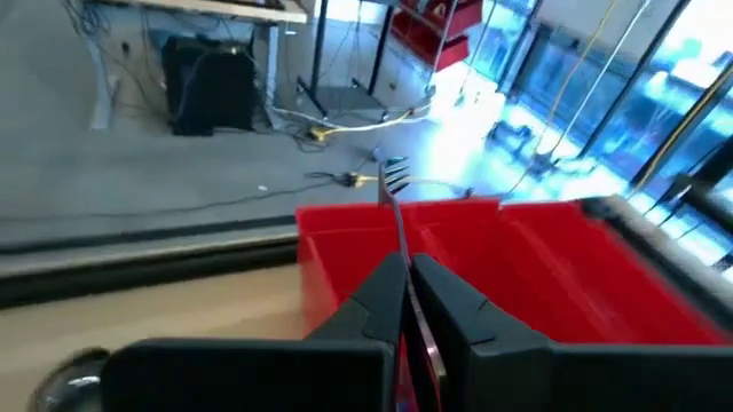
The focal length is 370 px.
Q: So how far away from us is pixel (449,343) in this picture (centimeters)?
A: 6.6 cm.
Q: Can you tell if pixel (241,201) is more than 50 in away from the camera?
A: Yes.
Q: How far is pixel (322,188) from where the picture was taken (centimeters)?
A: 223.4 cm.
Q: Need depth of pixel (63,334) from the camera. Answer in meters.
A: 0.280 m.
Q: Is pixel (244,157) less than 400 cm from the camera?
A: Yes.
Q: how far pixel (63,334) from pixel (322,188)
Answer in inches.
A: 77.4 in.
